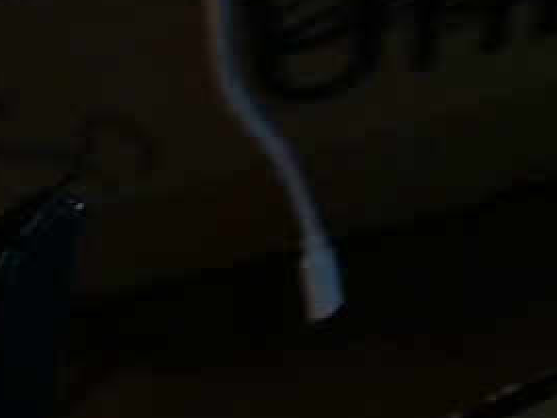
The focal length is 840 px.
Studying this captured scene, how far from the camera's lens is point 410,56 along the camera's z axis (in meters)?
0.20

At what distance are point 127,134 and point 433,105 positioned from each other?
79 mm

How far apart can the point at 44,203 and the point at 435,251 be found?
0.18m

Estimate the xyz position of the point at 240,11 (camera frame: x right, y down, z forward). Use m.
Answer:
(-0.008, -0.042, 0.174)

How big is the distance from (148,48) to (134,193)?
5.1 centimetres

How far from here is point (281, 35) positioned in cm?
18.3

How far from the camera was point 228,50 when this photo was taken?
0.18 meters

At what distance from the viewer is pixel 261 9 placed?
17.5cm

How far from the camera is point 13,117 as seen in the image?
7.21 inches

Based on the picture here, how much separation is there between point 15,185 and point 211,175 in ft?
0.17

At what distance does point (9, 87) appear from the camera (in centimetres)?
17.5

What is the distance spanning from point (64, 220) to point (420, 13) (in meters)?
0.11

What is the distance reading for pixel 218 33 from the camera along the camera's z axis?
0.18 m

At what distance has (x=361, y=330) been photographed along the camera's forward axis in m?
0.25

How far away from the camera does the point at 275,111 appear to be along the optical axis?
0.20 metres

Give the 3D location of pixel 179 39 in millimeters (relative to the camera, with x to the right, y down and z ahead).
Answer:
(-22, -37, 178)

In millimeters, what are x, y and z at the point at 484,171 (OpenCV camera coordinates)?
(61, -12, 250)

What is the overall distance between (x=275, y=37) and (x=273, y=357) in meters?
0.10
